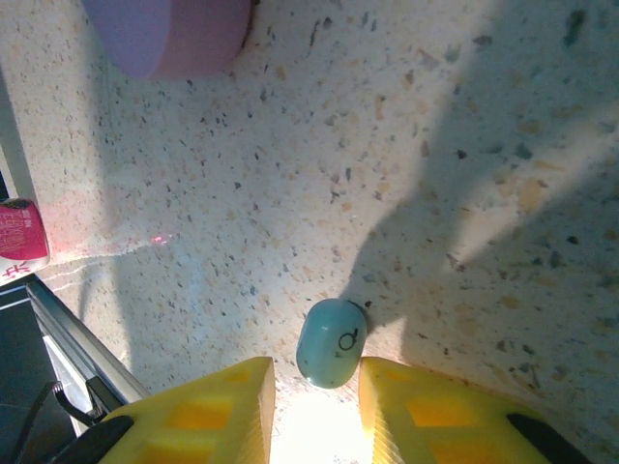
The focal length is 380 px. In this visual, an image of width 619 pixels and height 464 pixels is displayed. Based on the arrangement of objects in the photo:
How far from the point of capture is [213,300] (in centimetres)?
14.7

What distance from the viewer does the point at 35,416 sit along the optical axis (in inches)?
11.64

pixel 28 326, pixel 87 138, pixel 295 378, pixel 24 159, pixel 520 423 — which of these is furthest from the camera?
pixel 28 326

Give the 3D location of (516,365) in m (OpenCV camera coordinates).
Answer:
(0.039, 0.025, 0.072)

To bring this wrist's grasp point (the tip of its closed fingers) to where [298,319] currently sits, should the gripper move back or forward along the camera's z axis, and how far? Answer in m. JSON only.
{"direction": "forward", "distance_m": 0.021}

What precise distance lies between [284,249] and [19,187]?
33.6 cm

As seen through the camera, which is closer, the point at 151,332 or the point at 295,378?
the point at 295,378

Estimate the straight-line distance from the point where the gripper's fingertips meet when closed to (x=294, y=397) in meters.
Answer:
0.04

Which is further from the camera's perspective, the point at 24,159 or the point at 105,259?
the point at 24,159

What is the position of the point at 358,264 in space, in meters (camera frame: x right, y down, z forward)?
(0.011, 0.007, 0.091)

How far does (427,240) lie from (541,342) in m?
0.03

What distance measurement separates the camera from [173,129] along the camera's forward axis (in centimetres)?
13.0

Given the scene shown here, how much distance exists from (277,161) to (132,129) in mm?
83

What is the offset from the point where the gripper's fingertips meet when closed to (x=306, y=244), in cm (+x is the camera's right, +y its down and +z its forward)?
(-0.3, -3.2, 0.9)

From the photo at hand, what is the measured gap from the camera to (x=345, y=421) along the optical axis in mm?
112

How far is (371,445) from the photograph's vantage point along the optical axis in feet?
0.26

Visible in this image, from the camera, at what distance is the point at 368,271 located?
0.295 ft

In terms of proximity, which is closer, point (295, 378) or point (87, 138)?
point (295, 378)

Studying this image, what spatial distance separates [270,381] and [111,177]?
14.2 cm

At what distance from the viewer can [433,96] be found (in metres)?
0.07

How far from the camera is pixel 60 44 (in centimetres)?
17.6

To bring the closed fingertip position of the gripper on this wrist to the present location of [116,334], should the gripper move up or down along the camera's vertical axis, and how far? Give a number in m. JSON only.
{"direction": "down", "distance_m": 0.033}

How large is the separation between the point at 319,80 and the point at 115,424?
7.7 centimetres

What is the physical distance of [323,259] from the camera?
0.324 feet

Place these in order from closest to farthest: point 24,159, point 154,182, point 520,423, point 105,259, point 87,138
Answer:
point 520,423, point 154,182, point 87,138, point 105,259, point 24,159

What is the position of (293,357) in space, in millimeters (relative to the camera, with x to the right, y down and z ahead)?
(-6, 39, 121)

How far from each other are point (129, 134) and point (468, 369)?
0.15 metres
